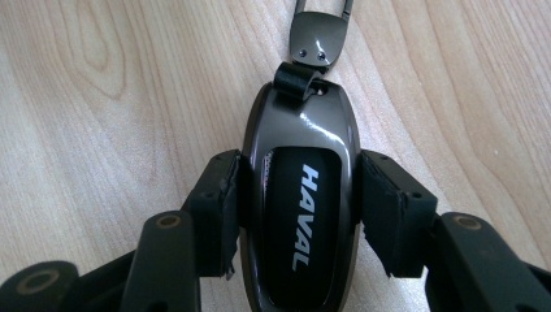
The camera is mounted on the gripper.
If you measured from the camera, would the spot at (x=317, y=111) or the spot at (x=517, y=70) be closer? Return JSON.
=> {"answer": "spot at (x=317, y=111)"}
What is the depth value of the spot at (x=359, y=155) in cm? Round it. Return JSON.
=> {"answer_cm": 8}
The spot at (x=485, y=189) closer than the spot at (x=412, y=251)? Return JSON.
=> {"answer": false}
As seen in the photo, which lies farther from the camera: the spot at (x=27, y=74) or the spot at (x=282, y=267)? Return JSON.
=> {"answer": "spot at (x=27, y=74)"}
